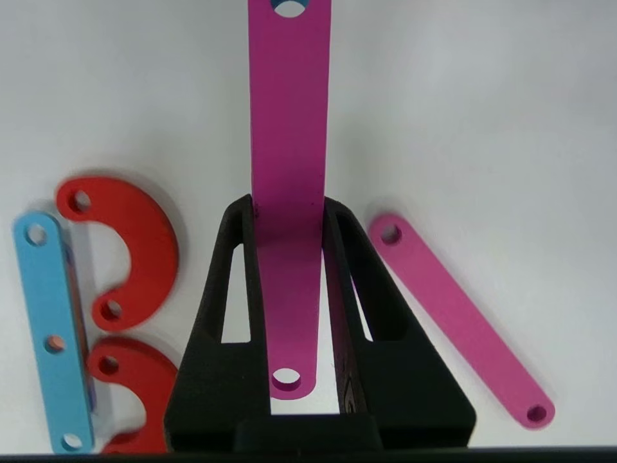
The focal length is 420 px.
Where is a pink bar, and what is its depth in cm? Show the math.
Location: (288, 128)
Edge pixels: (252, 199), (324, 199)
Apparent span = 324 - 252 = 72 px
Physical span ~ 2.0 cm
Distance from the camera = focal length * physical span / apparent span = 420 * 2.0 / 72 = 11.7 cm
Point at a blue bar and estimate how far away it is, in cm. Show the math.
Location: (51, 328)
Edge pixels: (31, 336), (78, 328)
Apparent span = sqrt((78 - 31)**2 + (336 - 328)**2) = 48 px
Physical span ~ 2.2 cm
Distance from the camera = focal length * physical span / apparent span = 420 * 2.2 / 48 = 19.3 cm
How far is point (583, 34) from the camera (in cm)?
16.5
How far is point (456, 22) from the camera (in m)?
0.165
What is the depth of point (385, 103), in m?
0.172
